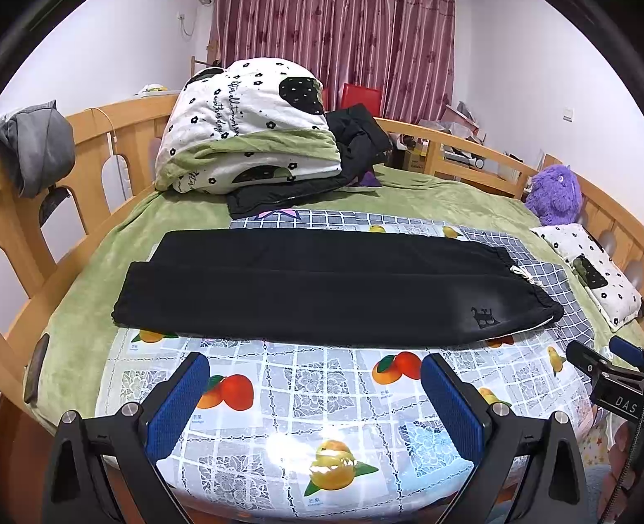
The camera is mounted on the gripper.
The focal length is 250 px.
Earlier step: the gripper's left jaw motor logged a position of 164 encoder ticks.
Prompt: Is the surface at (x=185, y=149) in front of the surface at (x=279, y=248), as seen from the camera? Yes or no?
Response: No.

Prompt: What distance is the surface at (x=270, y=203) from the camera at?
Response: About 70.5 centimeters.

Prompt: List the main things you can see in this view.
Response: In view are a wooden bed with a green cover, a fruit-print cloth, folded black trousers, a bundled spotted quilt, a spotted pillow, a fluffy purple item, a grey item hung on the rail, curtains and gripper jaws.

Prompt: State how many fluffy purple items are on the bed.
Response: There is one fluffy purple item on the bed.

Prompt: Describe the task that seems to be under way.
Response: It looks like a pair of black trousers is being folded on a cloth spread over the bed.

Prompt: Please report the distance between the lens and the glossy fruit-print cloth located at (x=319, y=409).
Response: About 27.8 centimeters.

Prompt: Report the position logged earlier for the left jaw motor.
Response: The left jaw motor's logged position was 164 encoder ticks.

